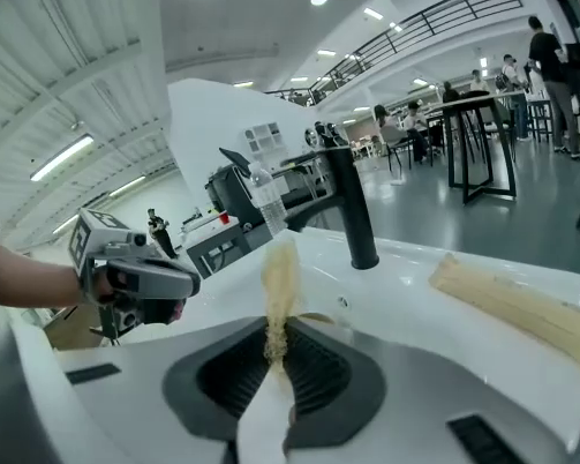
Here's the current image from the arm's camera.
[INFO] estimated depth of the sponge near [279, 282]: 0.12 metres.
[INFO] the point at [250, 100] depth: 3.55 metres.
[INFO] the point at [225, 319] depth from viewpoint: 0.30 metres.
[INFO] Distance (the point at [245, 187], the sponge near [279, 282]): 2.78 metres.
